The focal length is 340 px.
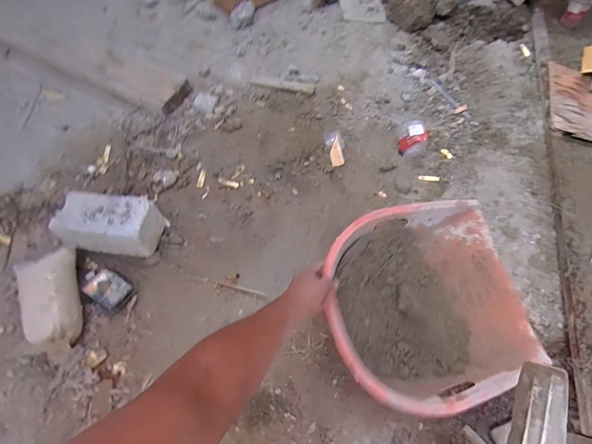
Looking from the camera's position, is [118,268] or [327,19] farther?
[327,19]

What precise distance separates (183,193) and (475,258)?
2.478 feet

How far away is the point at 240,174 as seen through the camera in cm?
97.3

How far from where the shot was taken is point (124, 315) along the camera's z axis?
30.17 inches

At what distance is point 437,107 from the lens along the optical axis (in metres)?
1.14

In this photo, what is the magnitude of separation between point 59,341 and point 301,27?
130.6 cm

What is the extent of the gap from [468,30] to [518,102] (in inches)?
19.42

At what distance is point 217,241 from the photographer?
0.87 m

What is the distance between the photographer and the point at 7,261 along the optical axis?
0.85 metres

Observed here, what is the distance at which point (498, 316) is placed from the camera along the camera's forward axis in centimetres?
73.1

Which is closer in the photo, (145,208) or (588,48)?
(145,208)

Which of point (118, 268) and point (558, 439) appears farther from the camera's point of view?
point (118, 268)

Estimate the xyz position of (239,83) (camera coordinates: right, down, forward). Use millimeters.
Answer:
(-185, -462, 1147)

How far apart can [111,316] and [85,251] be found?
0.18 metres

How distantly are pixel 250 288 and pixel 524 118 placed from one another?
96.8 centimetres

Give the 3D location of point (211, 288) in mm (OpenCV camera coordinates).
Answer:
(-195, 154, 807)

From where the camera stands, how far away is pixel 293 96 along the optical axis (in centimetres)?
113.8

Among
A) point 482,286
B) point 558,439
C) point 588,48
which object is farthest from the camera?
point 588,48

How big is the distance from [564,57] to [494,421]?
1205 millimetres

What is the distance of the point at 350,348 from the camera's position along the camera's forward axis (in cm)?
64.6

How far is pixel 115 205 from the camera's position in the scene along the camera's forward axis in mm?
789

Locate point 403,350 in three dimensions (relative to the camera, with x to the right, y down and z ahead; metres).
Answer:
(0.235, 0.277, 0.732)

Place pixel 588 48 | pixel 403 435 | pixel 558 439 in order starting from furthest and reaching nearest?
1. pixel 588 48
2. pixel 403 435
3. pixel 558 439
